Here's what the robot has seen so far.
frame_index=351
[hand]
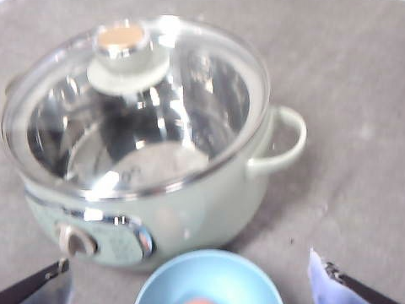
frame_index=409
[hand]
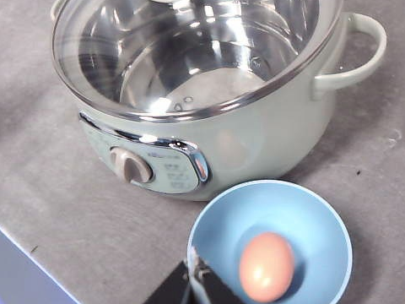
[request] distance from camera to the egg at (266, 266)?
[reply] 11.6 inches
